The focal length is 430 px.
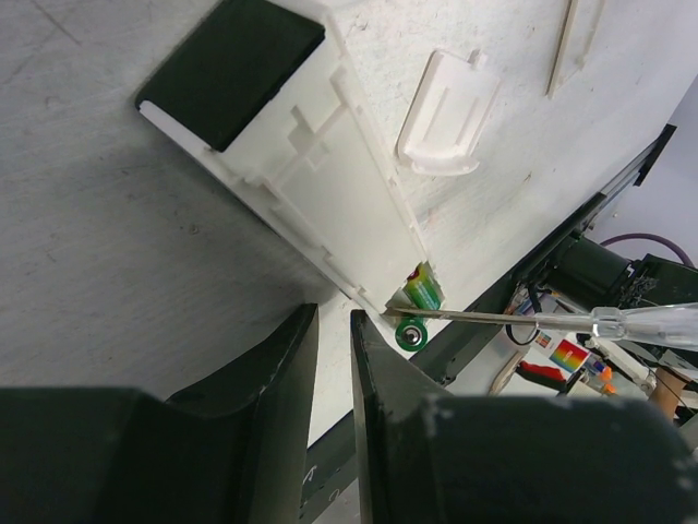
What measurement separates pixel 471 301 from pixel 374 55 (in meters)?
0.240

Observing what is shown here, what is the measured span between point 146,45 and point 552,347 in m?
0.790

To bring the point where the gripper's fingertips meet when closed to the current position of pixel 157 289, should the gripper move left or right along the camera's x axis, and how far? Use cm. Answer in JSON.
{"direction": "left", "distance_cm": 3.8}

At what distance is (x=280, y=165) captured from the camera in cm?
7.0

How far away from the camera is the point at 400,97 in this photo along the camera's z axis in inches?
4.74

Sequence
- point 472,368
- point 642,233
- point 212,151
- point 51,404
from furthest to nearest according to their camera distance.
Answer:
point 642,233 > point 472,368 > point 212,151 > point 51,404

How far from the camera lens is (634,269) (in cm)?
39.0

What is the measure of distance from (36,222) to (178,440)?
5.0 cm

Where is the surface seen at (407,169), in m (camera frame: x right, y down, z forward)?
(0.020, -0.033, 0.145)

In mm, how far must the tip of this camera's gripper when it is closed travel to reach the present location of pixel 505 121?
111

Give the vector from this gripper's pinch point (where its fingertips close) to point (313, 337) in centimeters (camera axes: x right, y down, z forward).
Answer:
(-0.6, 0.5, -1.3)

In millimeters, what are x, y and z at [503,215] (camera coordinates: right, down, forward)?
(93, -30, 253)

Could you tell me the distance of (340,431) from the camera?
260 mm

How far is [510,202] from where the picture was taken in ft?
0.819

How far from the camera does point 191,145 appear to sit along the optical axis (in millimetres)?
63

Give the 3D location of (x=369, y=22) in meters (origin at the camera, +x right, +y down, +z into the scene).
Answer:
(0.005, -0.055, 0.096)

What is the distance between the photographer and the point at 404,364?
9.4 cm

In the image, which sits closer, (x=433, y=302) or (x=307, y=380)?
(x=307, y=380)

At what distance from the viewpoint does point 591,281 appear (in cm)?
39.8

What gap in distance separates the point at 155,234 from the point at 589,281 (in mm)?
410

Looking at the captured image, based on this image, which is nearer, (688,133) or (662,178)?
(688,133)

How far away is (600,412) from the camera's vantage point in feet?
0.108

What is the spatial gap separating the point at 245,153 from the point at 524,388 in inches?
42.40

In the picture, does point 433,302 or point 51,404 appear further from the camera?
point 433,302

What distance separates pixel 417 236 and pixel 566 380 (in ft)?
3.066

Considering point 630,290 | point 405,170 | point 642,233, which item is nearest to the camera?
point 405,170

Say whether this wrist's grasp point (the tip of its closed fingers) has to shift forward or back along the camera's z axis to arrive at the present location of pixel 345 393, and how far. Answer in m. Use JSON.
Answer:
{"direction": "forward", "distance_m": 0.077}
